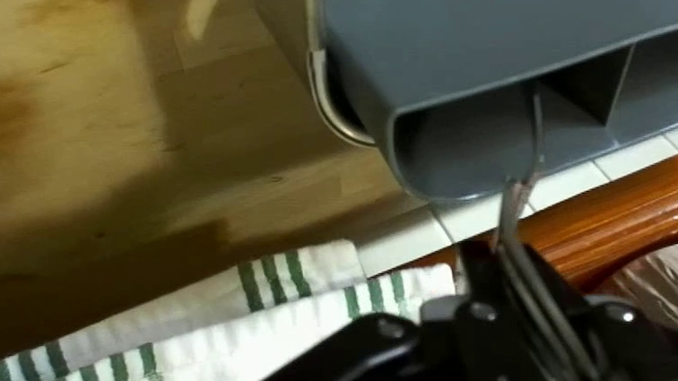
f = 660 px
For this image, determine the depth of the silver fork near (536,141). In cm, please. Tell me briefly. Answer: Maybe 25.8 centimetres.
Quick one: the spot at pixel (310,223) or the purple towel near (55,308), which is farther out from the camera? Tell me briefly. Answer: There isn't a purple towel in this view.
